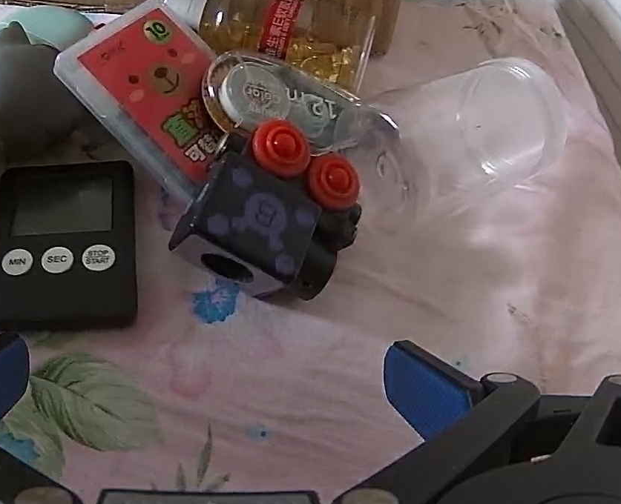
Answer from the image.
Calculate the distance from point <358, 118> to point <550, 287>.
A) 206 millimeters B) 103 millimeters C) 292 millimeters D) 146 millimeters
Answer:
B
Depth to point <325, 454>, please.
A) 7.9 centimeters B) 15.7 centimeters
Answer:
B
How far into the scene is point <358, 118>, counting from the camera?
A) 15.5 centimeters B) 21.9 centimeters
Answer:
B
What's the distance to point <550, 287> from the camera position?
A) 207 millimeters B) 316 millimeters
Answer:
A
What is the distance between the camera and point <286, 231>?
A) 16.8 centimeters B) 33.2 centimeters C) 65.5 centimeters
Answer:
A
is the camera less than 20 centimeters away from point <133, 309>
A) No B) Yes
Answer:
B
